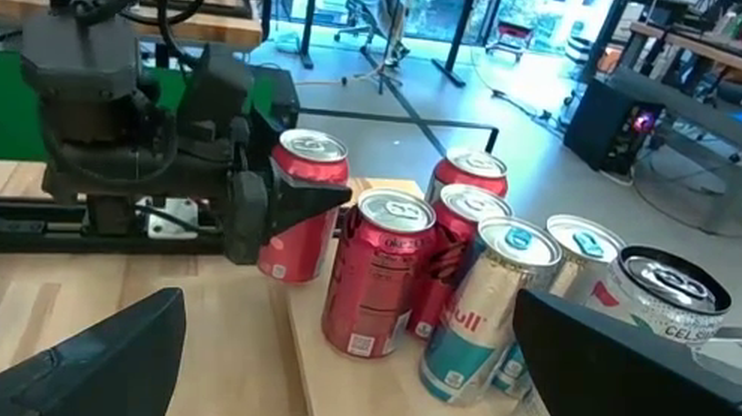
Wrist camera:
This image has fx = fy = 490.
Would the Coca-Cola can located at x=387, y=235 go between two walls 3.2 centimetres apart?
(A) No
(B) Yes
(A) No
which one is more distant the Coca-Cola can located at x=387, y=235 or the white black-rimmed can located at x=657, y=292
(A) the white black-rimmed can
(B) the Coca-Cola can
(B) the Coca-Cola can
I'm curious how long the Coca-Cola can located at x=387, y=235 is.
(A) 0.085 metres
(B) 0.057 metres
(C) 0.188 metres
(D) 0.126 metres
(D) 0.126 metres
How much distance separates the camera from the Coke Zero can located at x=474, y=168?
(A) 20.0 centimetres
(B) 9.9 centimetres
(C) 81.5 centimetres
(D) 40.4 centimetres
(D) 40.4 centimetres
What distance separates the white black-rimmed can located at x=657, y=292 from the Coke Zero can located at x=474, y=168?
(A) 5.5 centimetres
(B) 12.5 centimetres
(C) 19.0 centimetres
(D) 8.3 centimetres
(C) 19.0 centimetres
